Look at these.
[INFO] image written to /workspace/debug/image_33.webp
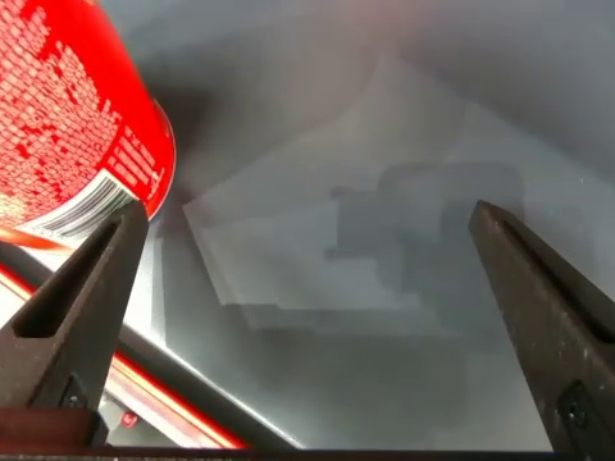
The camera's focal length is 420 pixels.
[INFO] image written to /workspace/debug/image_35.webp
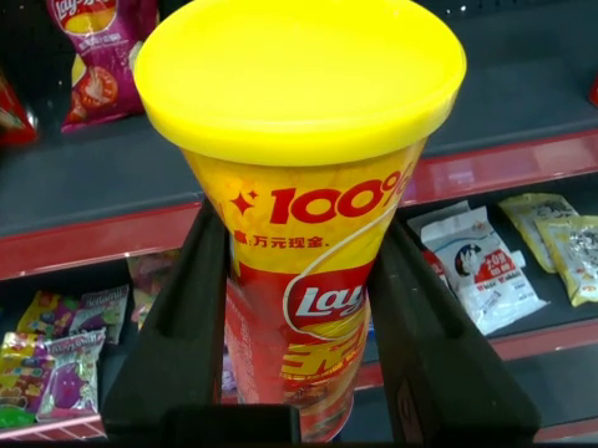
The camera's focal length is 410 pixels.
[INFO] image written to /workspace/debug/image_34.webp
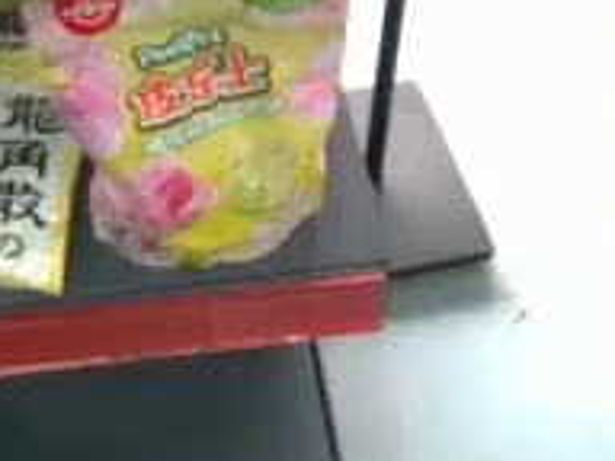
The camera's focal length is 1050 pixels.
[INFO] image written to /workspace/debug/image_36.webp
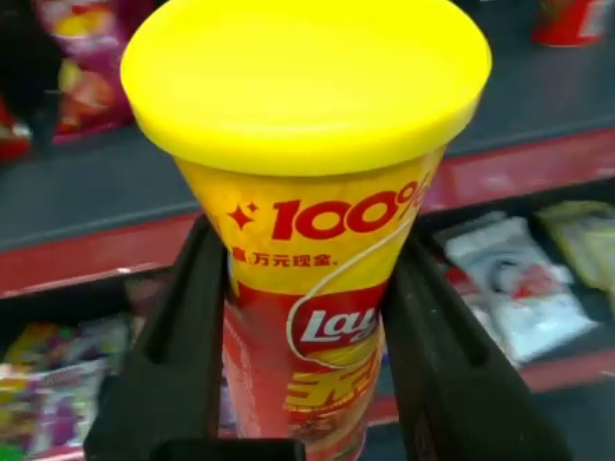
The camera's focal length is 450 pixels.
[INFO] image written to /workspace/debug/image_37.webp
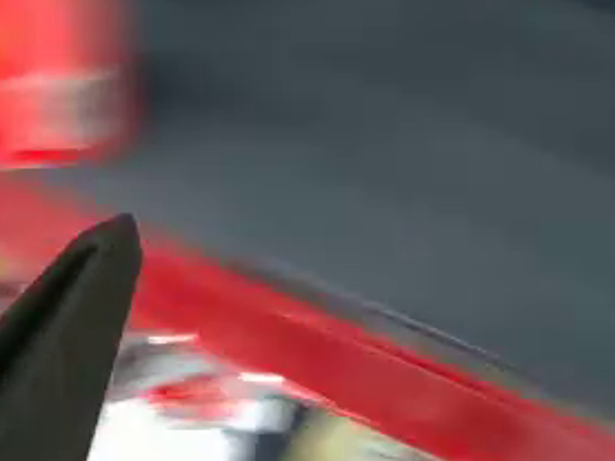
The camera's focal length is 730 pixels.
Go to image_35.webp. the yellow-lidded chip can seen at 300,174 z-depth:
6.9 cm
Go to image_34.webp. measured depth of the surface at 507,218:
136.7 cm
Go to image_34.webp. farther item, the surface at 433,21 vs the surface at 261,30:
the surface at 433,21
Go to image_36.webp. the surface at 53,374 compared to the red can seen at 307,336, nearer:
the red can seen at 307,336
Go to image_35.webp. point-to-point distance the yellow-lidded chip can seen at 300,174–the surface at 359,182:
1.1 cm
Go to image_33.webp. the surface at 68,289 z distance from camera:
8.8 cm
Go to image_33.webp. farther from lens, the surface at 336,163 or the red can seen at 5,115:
the surface at 336,163
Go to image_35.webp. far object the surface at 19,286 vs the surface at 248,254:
the surface at 19,286
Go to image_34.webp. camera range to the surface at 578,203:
139.3 cm
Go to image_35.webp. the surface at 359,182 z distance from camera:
7.2 cm
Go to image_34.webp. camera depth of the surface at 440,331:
126.4 cm
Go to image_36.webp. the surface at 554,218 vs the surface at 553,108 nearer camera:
the surface at 553,108
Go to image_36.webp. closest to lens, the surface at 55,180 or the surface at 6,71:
the surface at 55,180
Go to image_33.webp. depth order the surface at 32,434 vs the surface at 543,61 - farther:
the surface at 543,61
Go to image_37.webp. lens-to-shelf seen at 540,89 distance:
39.3 cm
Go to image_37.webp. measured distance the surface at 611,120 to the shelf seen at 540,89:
4.1 cm
